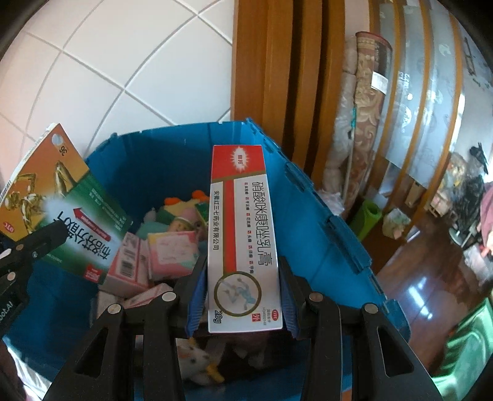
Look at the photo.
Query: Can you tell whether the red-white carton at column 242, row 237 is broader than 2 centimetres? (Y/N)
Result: Y
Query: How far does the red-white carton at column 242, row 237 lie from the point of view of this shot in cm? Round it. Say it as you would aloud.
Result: eleven centimetres
